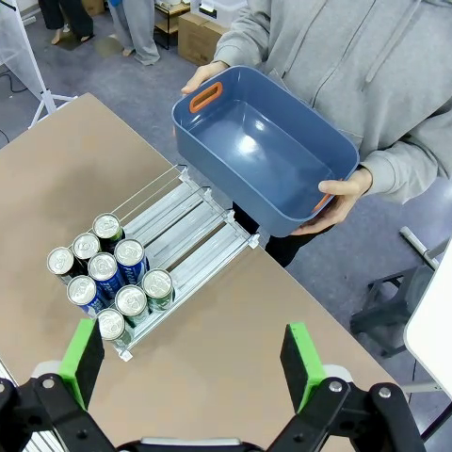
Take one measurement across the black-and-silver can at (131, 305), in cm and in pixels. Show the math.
True size ≈ 4.7 cm
Endpoints: (123, 313), (144, 294)
Size in pixels = √((144 - 123)² + (313 - 294)²) = 28 px
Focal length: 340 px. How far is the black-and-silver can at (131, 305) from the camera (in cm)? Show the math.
Depth = focal length · true size / size in pixels = 340 · 4.7 / 28 = 57.1 cm
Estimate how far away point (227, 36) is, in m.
0.62
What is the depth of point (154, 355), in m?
0.64
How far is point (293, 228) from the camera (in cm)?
48.6
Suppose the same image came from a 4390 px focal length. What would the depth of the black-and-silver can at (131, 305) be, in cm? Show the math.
Depth = focal length · true size / size in pixels = 4390 · 4.7 / 28 = 736.9 cm
